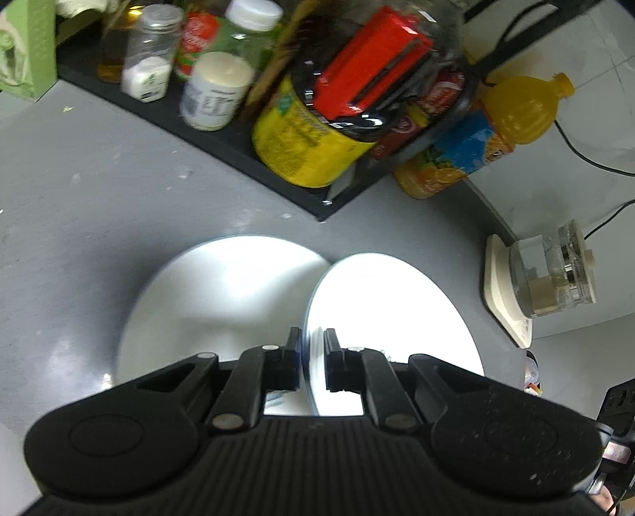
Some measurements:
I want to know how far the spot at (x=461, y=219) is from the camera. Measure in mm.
468 mm
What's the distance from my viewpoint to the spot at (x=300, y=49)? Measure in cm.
20.3 cm
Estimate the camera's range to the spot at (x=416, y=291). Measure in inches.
8.5 in
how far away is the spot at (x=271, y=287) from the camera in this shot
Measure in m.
0.215 m
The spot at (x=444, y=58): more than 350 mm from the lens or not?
no
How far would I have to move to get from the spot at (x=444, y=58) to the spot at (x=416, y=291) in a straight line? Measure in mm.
174 mm
